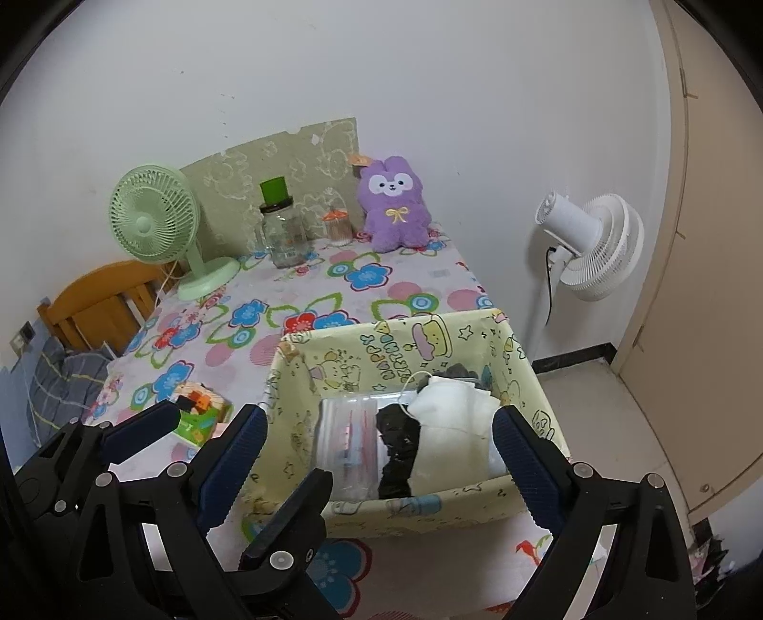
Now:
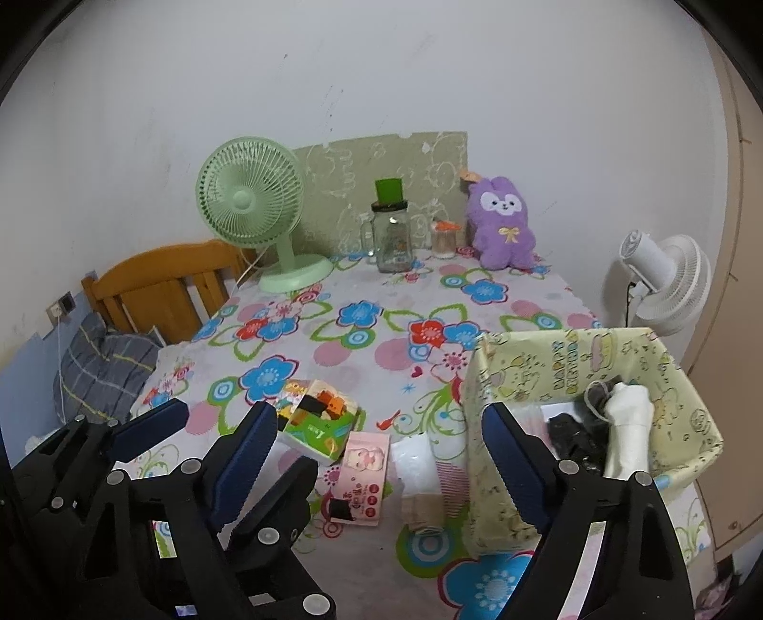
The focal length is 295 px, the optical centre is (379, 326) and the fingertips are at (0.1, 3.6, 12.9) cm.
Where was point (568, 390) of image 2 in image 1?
[402, 379]
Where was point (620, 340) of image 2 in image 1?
[451, 326]
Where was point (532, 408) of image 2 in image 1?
[360, 399]
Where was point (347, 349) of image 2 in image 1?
[231, 349]
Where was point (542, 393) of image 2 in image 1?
[373, 384]
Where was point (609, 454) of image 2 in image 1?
[416, 455]
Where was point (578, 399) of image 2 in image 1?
[417, 389]
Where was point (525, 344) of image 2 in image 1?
[329, 340]
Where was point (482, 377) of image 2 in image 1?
[267, 376]
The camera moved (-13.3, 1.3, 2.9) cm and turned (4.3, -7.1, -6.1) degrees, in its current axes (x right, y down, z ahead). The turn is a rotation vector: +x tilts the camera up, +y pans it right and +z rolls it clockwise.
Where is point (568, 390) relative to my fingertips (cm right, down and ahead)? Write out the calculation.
Same point in image 1: (402, 379)
Lens distortion: too large to triangulate
Estimated depth ~ 23.7 cm
Right of the camera ~ 18.3 cm
Down from the camera ~ 6.1 cm
Offset = (right, down, depth) - fingertips = (18.3, 6.1, 23.7) - (0.1, 3.6, 12.9) = (18.2, 2.5, 10.8) cm
Between the fingers? no
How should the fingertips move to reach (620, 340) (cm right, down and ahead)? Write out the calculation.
Same point in image 1: (451, 326)
Lens distortion: too large to triangulate
Estimated depth ~ 20.5 cm
Right of the camera ~ 22.4 cm
Down from the camera ~ 1.3 cm
Offset = (right, down, depth) - fingertips = (22.4, 1.3, 20.5) - (0.1, 3.6, 12.9) = (22.3, -2.3, 7.6) cm
Between the fingers? no
